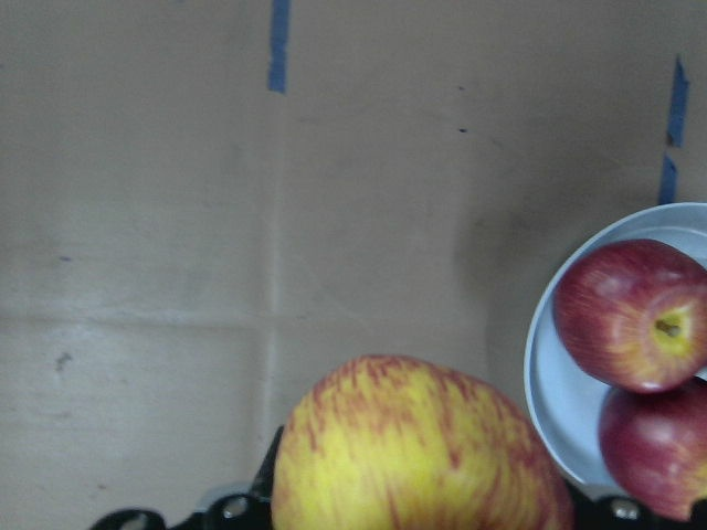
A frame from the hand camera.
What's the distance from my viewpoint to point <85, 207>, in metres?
0.292 m.

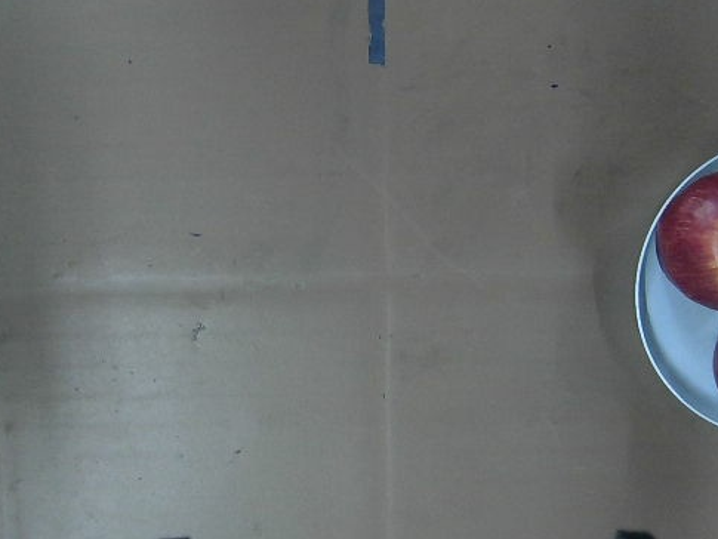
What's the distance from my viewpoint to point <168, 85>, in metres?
0.429 m.

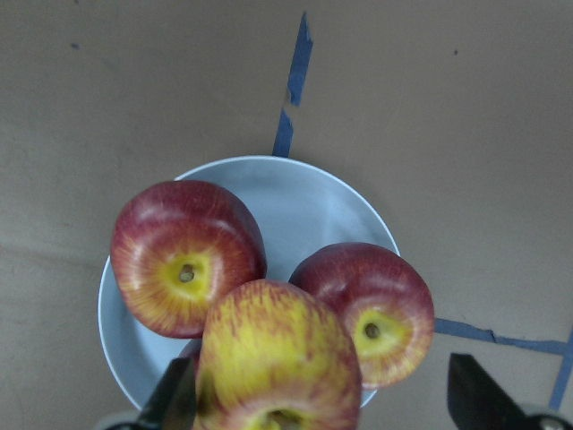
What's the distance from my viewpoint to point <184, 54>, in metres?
0.242 m.

